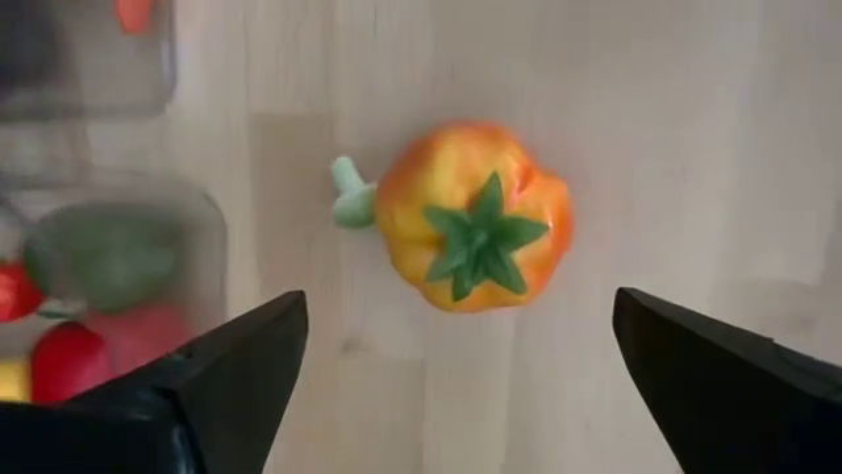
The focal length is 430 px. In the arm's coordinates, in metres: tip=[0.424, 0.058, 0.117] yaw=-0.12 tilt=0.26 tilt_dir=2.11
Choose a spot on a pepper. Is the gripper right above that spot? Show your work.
Pepper: pixel (471, 208)
Where the gripper would land: (472, 267)
Offset right in the image: about -0.001 m
Offset up in the image: about 0.022 m
Image right, in the arm's axes = (cos(yaw), sin(yaw)) = (cos(-0.12), sin(-0.12)) = (0.993, -0.120)
Image up, in the arm's axes = (-sin(yaw), cos(yaw)) = (0.120, 0.993)
Move = offset right * image right + offset up * image up = -0.001 * (0.993, -0.120) + 0.022 * (0.120, 0.993) = (0.002, 0.022) m
New position = tip + move = (0.424, 0.058) + (0.002, 0.022) = (0.426, 0.080) m
Length of the move = sqrt(0.002^2 + 0.022^2) = 0.022 m
Lined up (within 0.02 m)? 0.022 >= 0.02, so no
